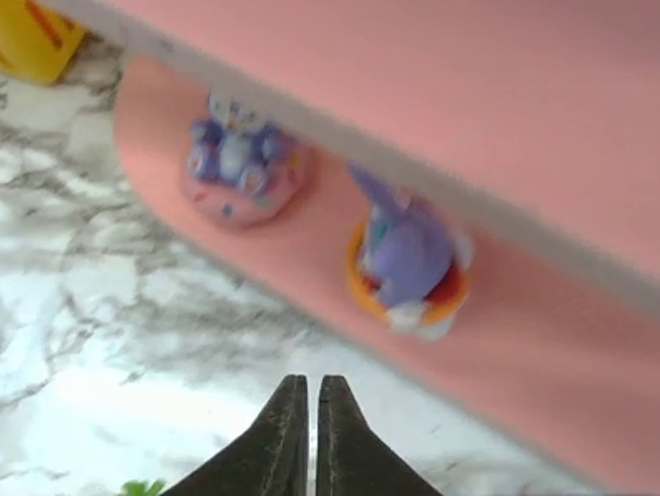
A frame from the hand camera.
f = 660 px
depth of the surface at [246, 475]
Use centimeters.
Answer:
It's 8.7cm away.
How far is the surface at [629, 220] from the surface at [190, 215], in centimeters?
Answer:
It's about 24.0cm.
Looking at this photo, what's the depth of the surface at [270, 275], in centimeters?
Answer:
About 30.8cm from the camera.
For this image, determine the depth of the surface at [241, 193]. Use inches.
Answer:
Maybe 11.9in.
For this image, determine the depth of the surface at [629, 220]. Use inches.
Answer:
Maybe 4.8in.
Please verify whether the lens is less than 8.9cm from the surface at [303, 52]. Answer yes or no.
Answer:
No.
